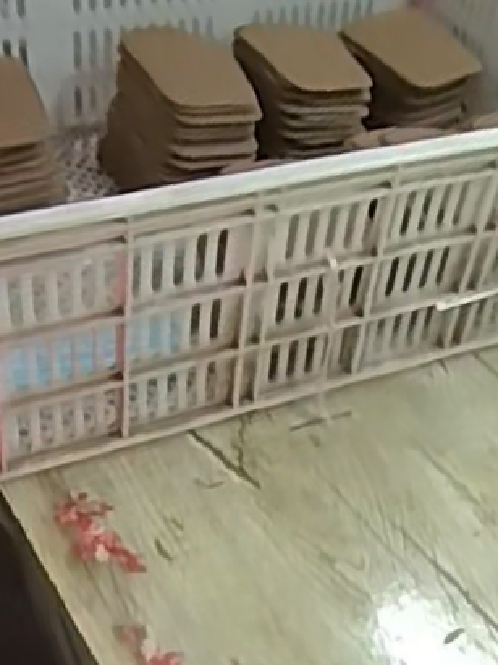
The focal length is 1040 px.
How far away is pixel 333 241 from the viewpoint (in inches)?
26.09

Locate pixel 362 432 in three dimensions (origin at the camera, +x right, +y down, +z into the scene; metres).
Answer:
(0.079, 0.070, 0.718)

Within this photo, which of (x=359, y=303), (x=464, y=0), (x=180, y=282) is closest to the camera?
(x=180, y=282)

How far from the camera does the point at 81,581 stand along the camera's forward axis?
0.59 m

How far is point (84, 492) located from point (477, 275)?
0.32 meters

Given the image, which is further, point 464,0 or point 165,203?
point 464,0

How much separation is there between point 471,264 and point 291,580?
273 millimetres

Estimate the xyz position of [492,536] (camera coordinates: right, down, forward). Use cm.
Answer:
(15.5, 13.0, 64.9)

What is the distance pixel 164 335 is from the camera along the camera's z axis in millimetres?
642

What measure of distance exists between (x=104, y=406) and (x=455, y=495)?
0.787 ft

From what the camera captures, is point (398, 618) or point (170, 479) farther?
point (170, 479)

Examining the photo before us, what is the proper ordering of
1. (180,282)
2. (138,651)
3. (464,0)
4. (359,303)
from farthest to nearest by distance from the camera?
1. (464,0)
2. (359,303)
3. (180,282)
4. (138,651)

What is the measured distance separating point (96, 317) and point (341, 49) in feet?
1.72

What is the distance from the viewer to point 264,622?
57.9 cm

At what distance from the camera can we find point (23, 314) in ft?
1.89

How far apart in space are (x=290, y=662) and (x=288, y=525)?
0.11 meters

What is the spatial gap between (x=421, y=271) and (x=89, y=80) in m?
0.44

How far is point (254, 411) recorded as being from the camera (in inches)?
28.40

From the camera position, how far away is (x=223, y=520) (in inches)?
25.59

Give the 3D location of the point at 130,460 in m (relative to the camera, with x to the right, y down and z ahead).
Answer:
(-0.078, 0.084, 0.671)

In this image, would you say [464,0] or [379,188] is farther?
[464,0]

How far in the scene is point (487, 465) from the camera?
70.1 cm

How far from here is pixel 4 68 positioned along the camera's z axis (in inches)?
35.43
